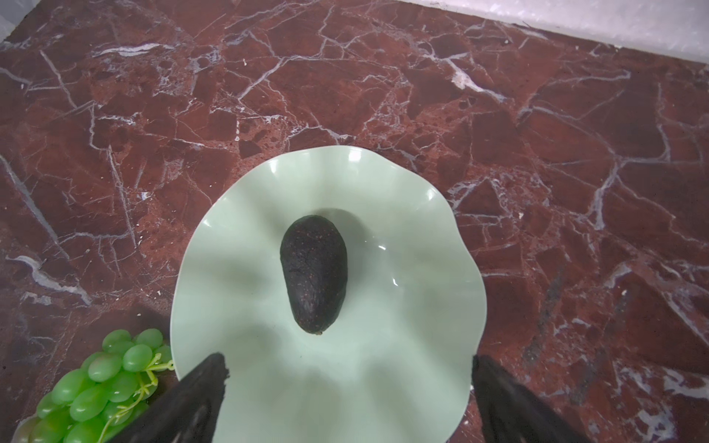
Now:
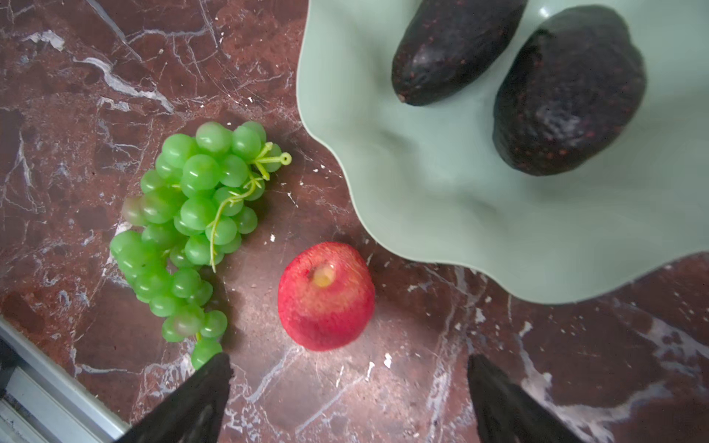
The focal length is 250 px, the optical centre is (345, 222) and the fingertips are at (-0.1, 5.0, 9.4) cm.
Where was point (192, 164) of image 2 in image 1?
[79, 402]
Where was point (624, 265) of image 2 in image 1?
out of view
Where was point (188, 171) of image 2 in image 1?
[75, 408]
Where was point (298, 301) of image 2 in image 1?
out of view
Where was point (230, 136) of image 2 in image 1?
[121, 360]
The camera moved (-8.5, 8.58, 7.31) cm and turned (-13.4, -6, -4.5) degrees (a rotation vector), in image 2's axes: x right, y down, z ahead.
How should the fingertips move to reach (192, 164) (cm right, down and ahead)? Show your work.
Match in image 1: (79, 402)
Lens distortion: small, but non-square pixels can throw off triangulation
Estimated depth: about 13.5 cm
Right of the camera = (x - centre x) * depth / focal length = (192 - 345) * 13.5 / 250 = -8.3 cm
Down from the camera = (y - centre y) * depth / focal length = (164 - 222) * 13.5 / 250 = -3.1 cm
From the fingertips = (right, down, depth) - fingertips = (-8.3, -3.1, 13.5) - (-0.1, 5.0, 9.4) = (-8.2, -8.1, 4.1) cm
Between the fingers? no
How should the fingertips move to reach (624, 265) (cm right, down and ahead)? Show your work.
Match in image 1: out of view, so can't triangulate
Estimated depth: about 10.2 cm
Right of the camera: about 11.4 cm
Down from the camera: about 1.6 cm
From the fingertips = (right, down, depth) - fingertips = (11.4, 1.6, 10.2) - (-0.1, 5.0, 9.4) = (11.5, -3.4, 0.8) cm
Between the fingers? no
